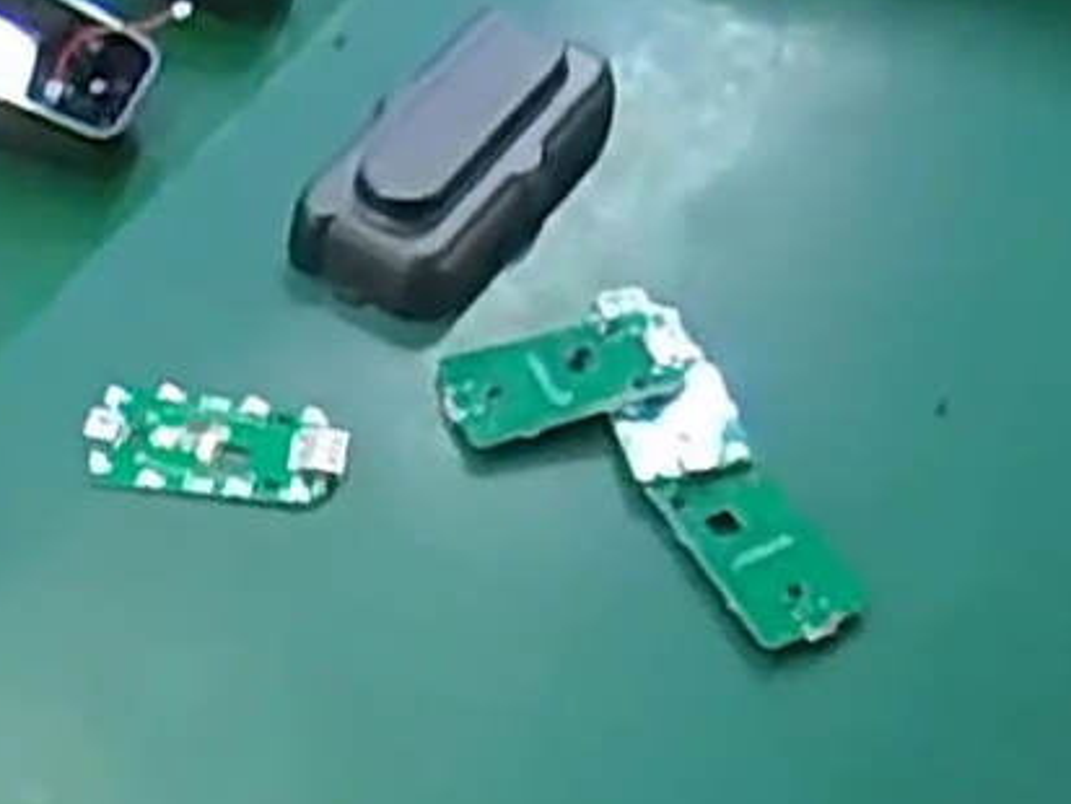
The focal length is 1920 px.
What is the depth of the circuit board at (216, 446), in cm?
48.5
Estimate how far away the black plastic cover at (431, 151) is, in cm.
52.5
